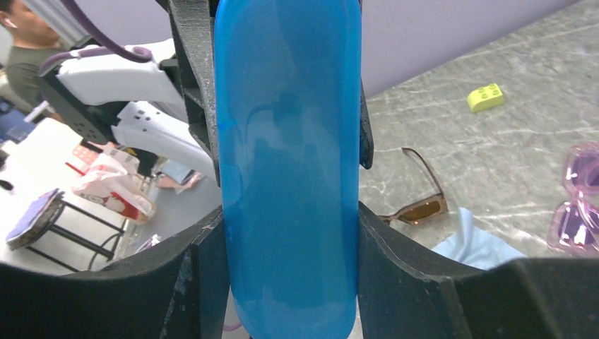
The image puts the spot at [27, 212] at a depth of 1.887 m.
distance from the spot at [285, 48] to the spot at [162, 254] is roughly 0.074 m
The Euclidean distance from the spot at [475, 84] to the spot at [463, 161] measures 0.176 m.
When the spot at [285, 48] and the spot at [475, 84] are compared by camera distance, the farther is the spot at [475, 84].
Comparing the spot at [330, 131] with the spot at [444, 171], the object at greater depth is the spot at [444, 171].
